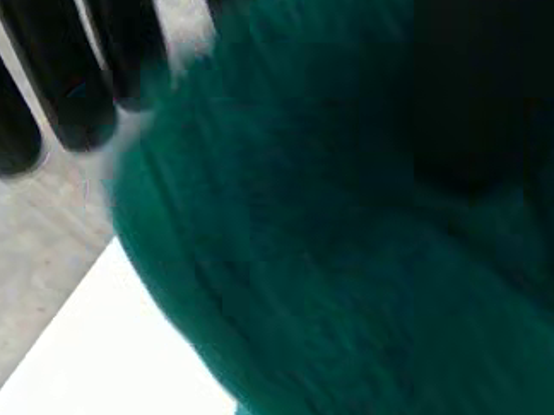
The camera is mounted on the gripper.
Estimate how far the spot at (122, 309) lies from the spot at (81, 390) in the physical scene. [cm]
7.2 cm.
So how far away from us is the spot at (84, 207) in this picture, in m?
0.665 m.
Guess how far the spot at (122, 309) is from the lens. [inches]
19.9 in.
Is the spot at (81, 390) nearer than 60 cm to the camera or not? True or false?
True.
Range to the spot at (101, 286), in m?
0.589 m.
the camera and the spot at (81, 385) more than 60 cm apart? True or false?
False.
